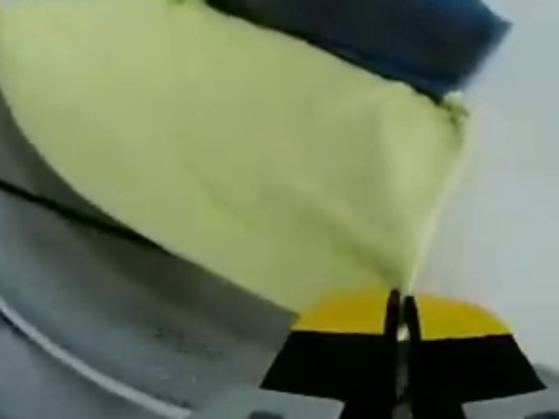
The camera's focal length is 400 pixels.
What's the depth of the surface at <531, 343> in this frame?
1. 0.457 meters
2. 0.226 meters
2. 0.226 meters
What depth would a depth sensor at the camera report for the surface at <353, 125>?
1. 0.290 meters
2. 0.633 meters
1. 0.290 meters
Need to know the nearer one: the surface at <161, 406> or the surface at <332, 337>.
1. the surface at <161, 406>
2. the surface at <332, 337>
2. the surface at <332, 337>
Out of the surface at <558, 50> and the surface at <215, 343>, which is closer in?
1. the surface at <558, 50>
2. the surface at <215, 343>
2. the surface at <215, 343>
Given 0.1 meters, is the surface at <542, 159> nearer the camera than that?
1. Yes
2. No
2. No
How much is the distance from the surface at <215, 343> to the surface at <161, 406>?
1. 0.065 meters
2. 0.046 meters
1. 0.065 meters
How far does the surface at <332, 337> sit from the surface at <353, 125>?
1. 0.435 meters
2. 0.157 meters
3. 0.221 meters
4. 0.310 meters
3. 0.221 meters
